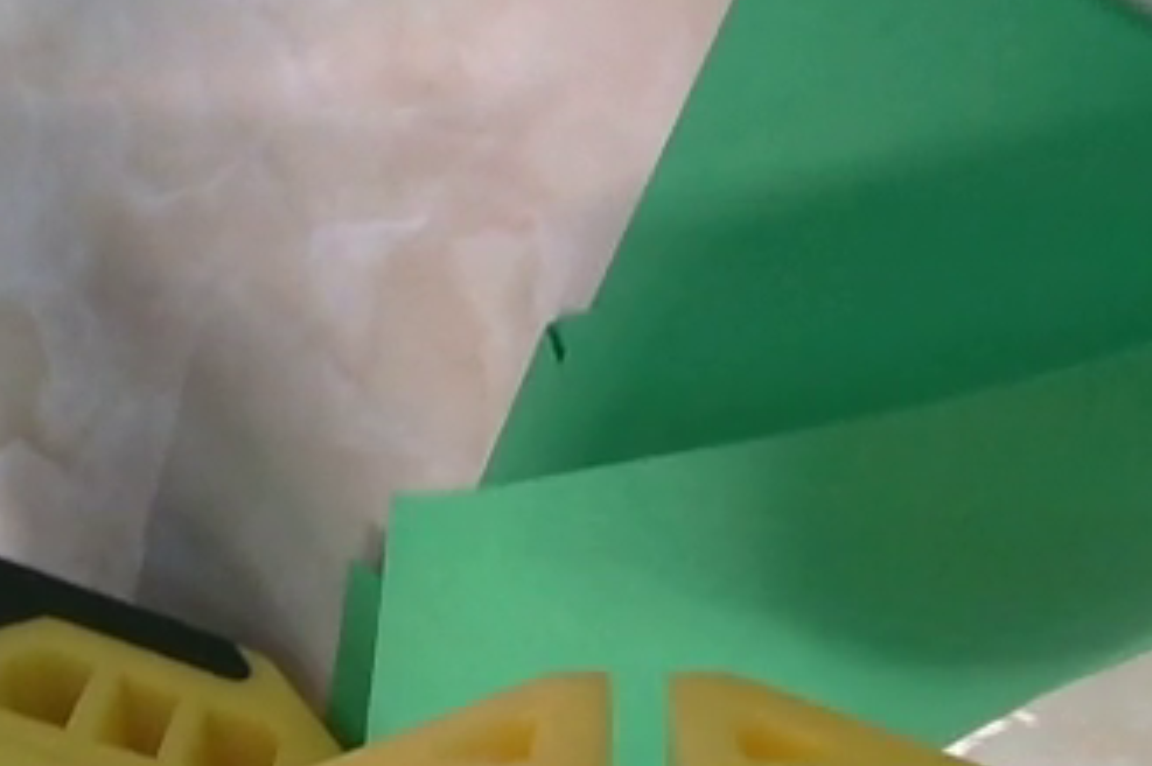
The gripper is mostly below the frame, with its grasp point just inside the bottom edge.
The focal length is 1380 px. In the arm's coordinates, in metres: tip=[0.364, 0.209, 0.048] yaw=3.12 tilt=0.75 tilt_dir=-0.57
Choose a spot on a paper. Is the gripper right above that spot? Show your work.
Paper: pixel (1055, 309)
Going straight down, the gripper lands at: (902, 583)
Offset right in the image: about 0.013 m
Offset up in the image: about 0.026 m
Image right, in the arm's axes = (cos(yaw), sin(yaw)) = (cos(3.12), sin(3.12)) = (-1.000, 0.022)
Image up, in the arm's axes = (-sin(yaw), cos(yaw)) = (-0.022, -1.000)
Move = offset right * image right + offset up * image up = 0.013 * (-1.000, 0.022) + 0.026 * (-0.022, -1.000) = (-0.014, -0.026) m
Goal = tip + move = (0.364, 0.209) + (-0.014, -0.026) = (0.350, 0.183) m
Distance to move = sqrt((-0.014)^2 + (-0.026)^2) = 0.030 m
Lined up (within 0.02 m)? 0.030 >= 0.02, so no
